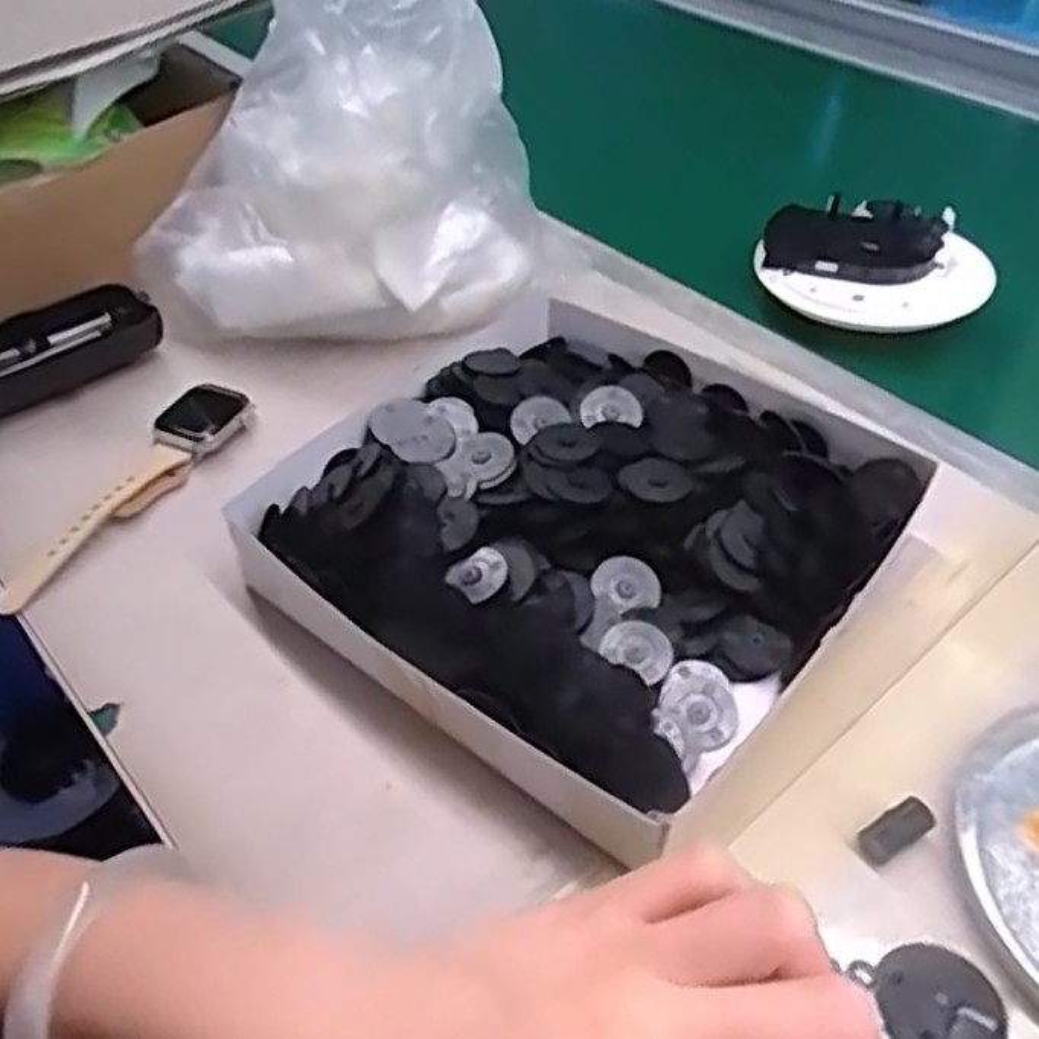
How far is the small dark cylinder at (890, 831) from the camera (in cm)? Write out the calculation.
Endpoints: (860, 855), (928, 806)
Actual size ≈ 2.7 cm
Size in pixels = √((928 − 860)² + (855 − 806)²) = 84 px
Focal length ≈ 950 px
Depth = focal length × actual size / size in pixels = 950 × 2.7 / 84 = 30.5 cm
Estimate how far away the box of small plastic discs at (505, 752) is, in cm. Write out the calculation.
Endpoints: (359, 408), (822, 753)
Actual size ≈ 23.5 cm
Size in pixels = √((822 − 359)² + (753 − 408)²) = 577 px
Depth = focal length × actual size / size in pixels = 950 × 23.5 / 577 = 38.7 cm
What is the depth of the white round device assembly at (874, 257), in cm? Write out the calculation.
Endpoints: (752, 257), (997, 274)
Actual size ≈ 13.5 cm
Size in pixels = √((997 − 752)² + (274 − 257)²) = 246 px
Depth = focal length × actual size / size in pixels = 950 × 13.5 / 246 = 52.1 cm
